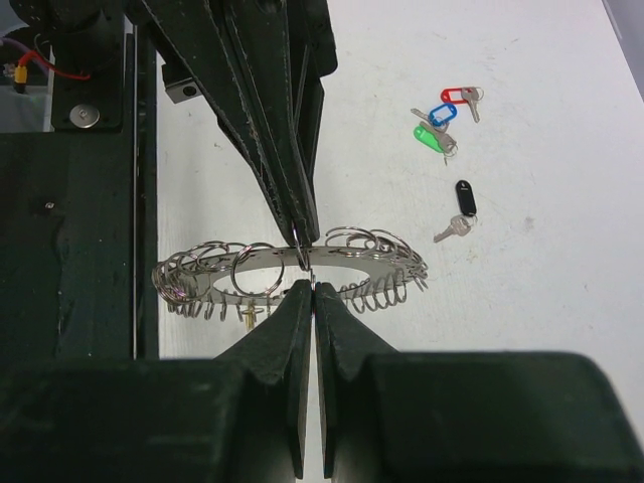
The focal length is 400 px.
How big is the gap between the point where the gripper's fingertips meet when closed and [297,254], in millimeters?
15

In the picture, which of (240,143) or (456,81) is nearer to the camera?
(240,143)

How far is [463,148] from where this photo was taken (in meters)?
0.511

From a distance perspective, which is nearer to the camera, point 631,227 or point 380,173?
point 380,173

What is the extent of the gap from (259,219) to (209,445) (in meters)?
0.408

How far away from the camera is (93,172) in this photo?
16.36 inches

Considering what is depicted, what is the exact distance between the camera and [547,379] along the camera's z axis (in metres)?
0.032

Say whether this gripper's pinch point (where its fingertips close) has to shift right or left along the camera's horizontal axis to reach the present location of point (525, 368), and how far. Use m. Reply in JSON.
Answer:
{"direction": "right", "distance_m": 0.020}

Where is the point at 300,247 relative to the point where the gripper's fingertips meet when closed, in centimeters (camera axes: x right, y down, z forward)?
(-0.4, -1.6, 0.0)

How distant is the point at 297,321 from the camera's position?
103 mm

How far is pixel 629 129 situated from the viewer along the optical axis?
57.4 centimetres

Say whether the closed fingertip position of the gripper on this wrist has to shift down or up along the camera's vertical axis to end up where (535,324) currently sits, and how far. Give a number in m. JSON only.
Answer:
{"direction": "down", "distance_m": 0.079}

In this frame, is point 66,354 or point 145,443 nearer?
point 145,443

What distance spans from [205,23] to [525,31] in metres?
0.644

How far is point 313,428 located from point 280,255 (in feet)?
0.927

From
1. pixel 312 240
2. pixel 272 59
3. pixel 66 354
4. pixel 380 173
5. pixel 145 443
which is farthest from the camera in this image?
pixel 380 173

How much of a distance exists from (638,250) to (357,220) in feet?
1.243

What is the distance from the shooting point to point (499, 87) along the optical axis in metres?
0.554

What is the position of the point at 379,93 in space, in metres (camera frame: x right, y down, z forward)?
(0.078, -0.192, 0.515)

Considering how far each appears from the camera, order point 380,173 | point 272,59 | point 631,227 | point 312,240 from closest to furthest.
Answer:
1. point 272,59
2. point 312,240
3. point 380,173
4. point 631,227

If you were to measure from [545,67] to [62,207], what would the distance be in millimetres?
663

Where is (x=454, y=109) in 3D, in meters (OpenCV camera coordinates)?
(0.179, -0.175, 0.526)

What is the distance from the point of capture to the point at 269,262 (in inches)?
6.35

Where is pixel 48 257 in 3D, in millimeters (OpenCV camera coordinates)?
(-264, 17, 382)

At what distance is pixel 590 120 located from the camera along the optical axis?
22.28 inches

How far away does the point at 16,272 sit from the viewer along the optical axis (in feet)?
1.222

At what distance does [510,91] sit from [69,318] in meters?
0.610
